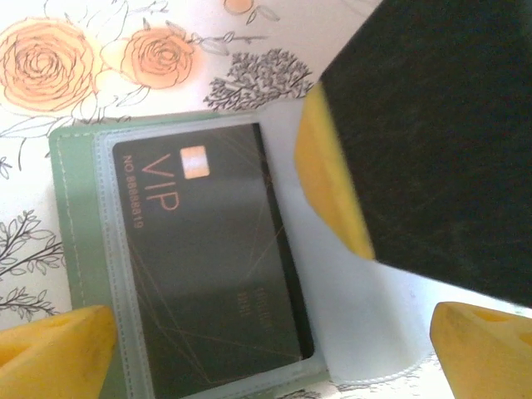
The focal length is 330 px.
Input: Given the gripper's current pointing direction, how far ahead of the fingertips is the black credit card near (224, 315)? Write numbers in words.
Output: Ten millimetres.
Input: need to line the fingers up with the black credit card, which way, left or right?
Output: Left.
